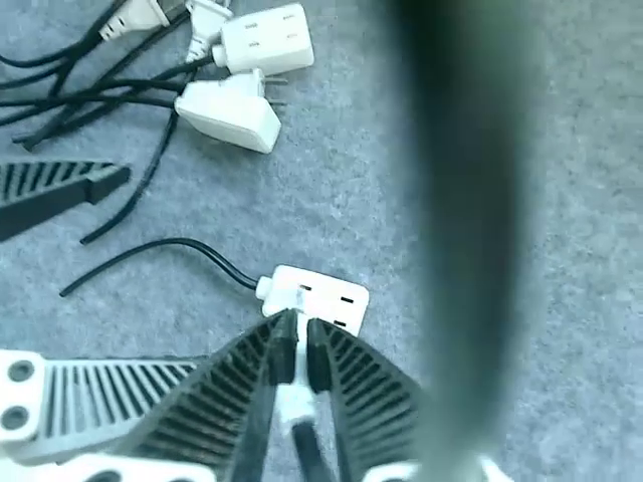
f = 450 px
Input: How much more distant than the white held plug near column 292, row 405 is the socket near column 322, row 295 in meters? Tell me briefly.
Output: 0.099 metres farther.
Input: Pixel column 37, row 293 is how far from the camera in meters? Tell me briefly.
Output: 0.257 metres, roughly.
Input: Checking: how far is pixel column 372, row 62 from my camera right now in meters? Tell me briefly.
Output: 0.258 metres, roughly.
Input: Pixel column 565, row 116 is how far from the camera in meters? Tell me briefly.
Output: Pixel column 565, row 116 sits about 0.242 metres away.
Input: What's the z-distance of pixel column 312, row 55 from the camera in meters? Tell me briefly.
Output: Its depth is about 0.254 metres.
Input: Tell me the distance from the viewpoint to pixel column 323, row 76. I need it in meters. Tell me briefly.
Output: Looks like 0.259 metres.
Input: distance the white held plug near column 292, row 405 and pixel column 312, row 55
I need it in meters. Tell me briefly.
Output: Around 0.197 metres.
